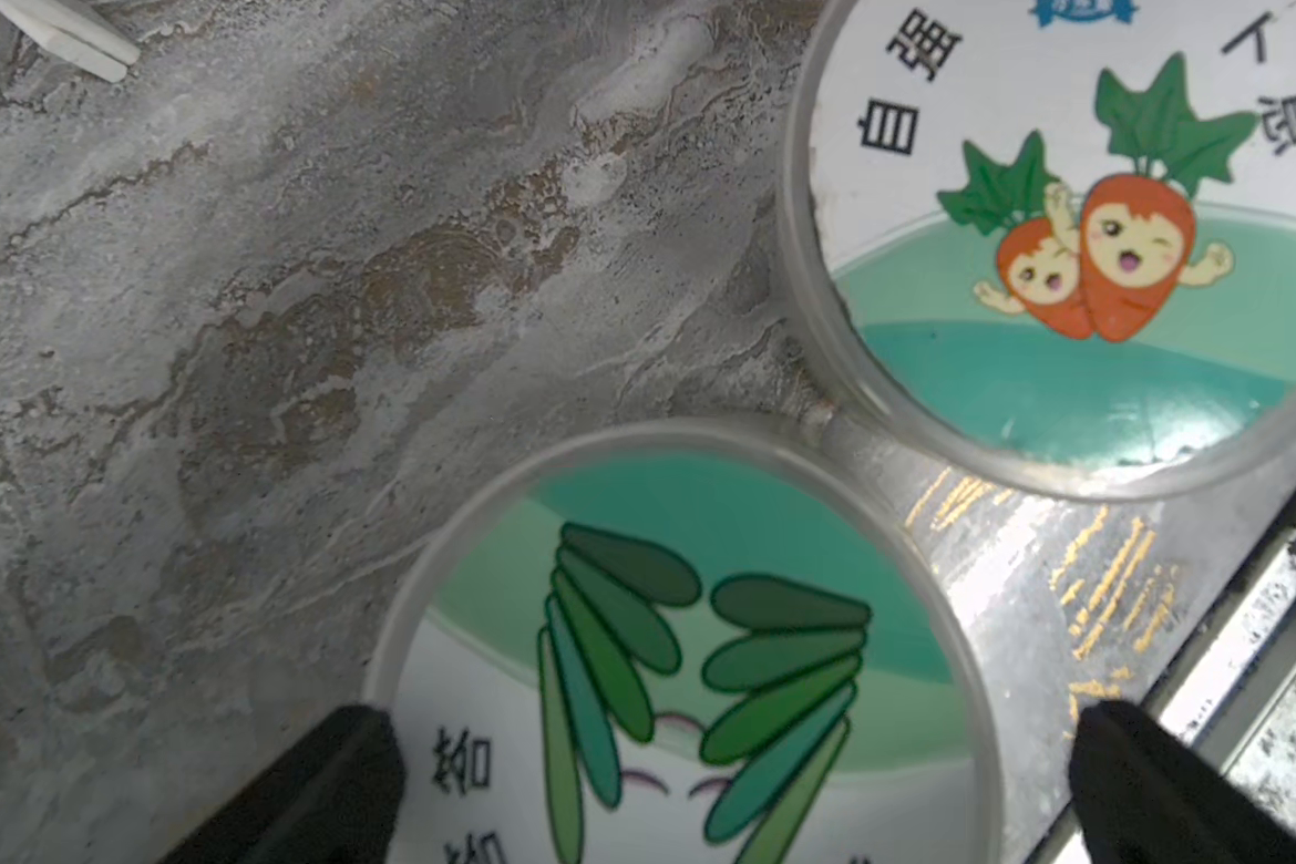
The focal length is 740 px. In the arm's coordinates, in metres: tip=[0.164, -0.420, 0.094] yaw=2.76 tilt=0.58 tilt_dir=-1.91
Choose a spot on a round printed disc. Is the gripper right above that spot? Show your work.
Round printed disc: at (675, 681)
Going straight down, the gripper lands at: (737, 750)
Gap right in the image ≈ -0.007 m
Gap up in the image ≈ 0.011 m
Image right, in the arm's axes = (cos(yaw), sin(yaw)) = (cos(2.76), sin(2.76)) = (-0.928, 0.372)
Image up, in the arm's axes = (-sin(yaw), cos(yaw)) = (-0.372, -0.928)
Move = gap right * image right + gap up * image up = -0.007 * (-0.928, 0.372) + 0.011 * (-0.372, -0.928) = (0.002, -0.013) m
New position = tip + move = (0.164, -0.420) + (0.002, -0.013) = (0.166, -0.433) m
Length of the move = sqrt(0.002^2 + (-0.013)^2) = 0.013 m
Lined up (within 0.02 m)? 0.013 < 0.02, so yes
